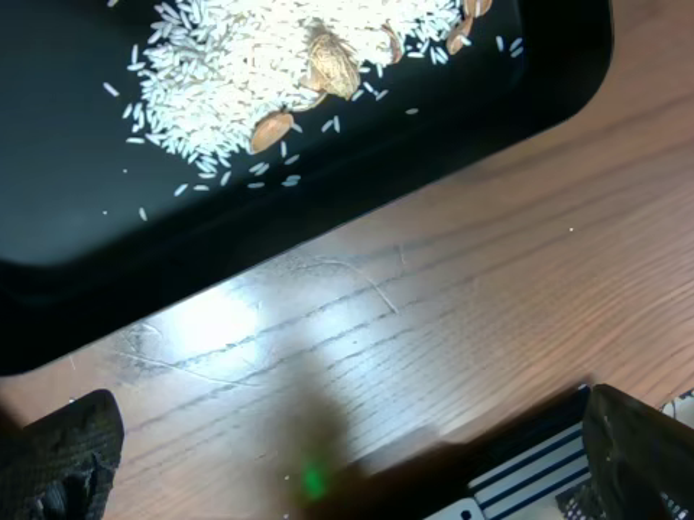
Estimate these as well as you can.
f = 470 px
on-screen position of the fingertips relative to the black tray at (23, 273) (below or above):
below
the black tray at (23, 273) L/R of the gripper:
left
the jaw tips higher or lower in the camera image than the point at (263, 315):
lower
